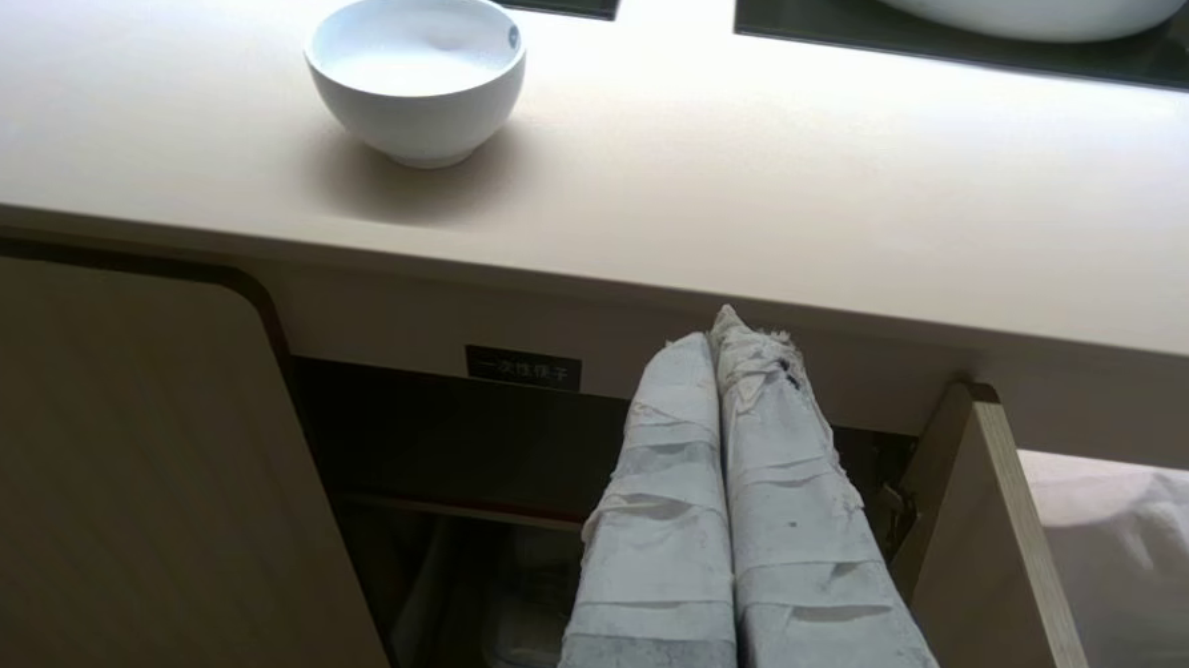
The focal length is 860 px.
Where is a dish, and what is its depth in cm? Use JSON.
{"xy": [416, 73], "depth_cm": 49.6}
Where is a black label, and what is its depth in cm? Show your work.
Pixel: (522, 367)
Edges: (466, 360), (580, 376)
Size in the image = √((580 − 466)² + (376 − 360)²) = 115 px
True size ≈ 6.7 cm
Depth = focal length × true size / size in the image = 860 × 6.7 / 115 = 50.1 cm
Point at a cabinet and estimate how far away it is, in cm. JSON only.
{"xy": [442, 546], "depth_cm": 108.6}
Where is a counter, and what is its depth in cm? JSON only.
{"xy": [722, 188], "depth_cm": 48.3}
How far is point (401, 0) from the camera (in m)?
0.489
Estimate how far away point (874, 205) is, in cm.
48.3
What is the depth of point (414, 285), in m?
0.446
